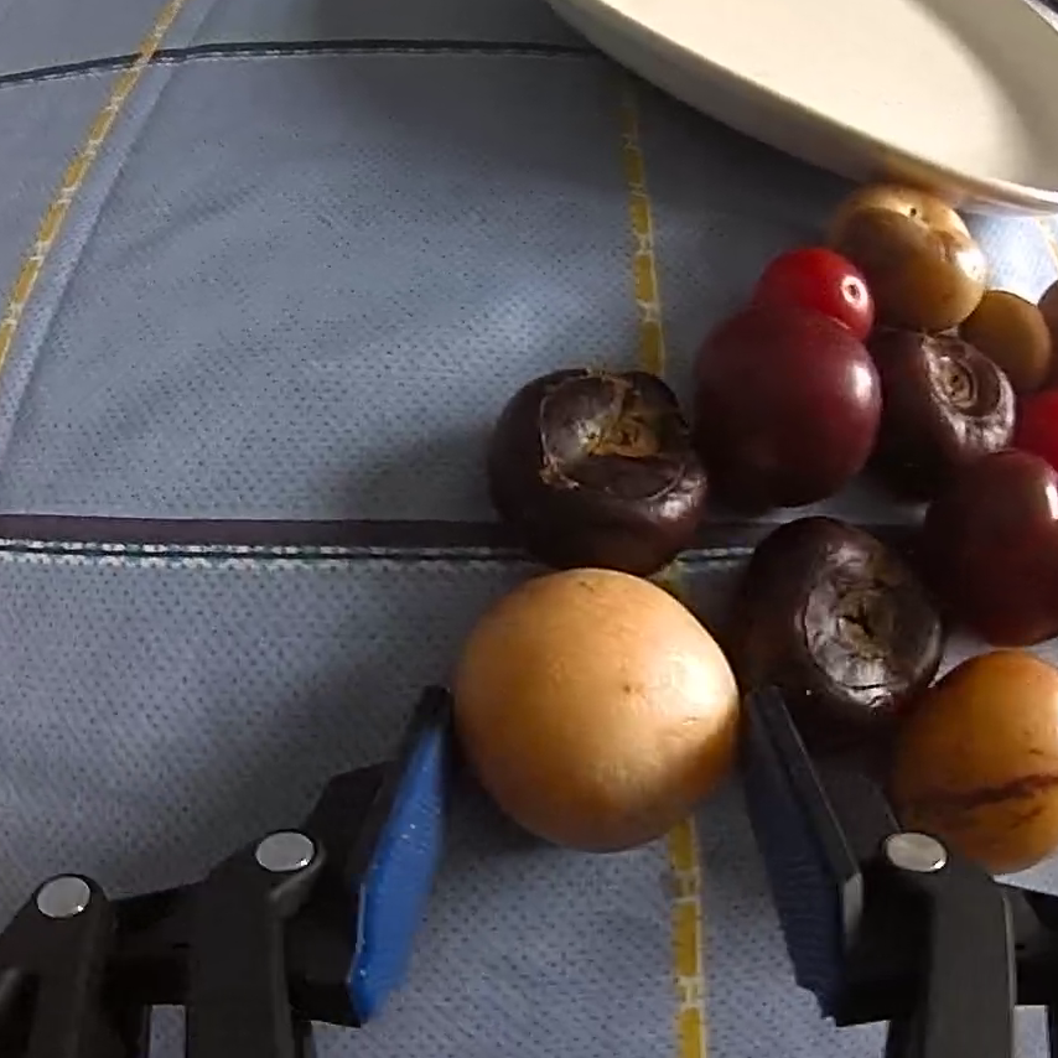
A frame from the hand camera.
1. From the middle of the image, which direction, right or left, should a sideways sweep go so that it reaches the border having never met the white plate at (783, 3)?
left
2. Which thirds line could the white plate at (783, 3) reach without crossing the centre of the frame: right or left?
right
